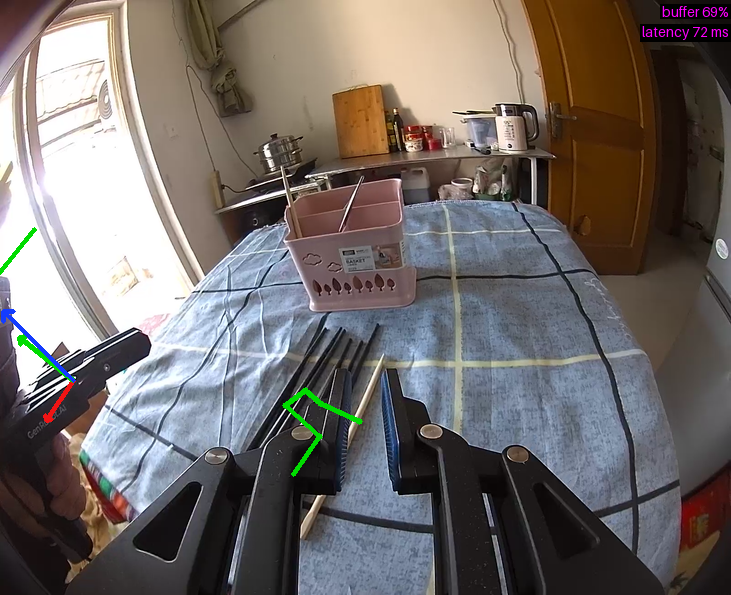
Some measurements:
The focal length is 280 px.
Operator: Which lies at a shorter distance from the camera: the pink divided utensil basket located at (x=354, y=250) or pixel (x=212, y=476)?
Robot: That's pixel (x=212, y=476).
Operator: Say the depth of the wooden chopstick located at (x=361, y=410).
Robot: Close to 247 mm.
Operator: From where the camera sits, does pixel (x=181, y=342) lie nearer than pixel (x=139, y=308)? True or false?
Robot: True
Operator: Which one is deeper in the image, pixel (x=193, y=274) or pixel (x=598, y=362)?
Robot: Pixel (x=193, y=274) is deeper.
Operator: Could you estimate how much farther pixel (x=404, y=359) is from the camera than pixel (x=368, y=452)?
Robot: 74 mm, approximately.
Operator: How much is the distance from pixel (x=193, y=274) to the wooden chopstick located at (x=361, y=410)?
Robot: The distance is about 1622 mm.
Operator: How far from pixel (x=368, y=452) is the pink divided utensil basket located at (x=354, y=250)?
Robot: 218 mm
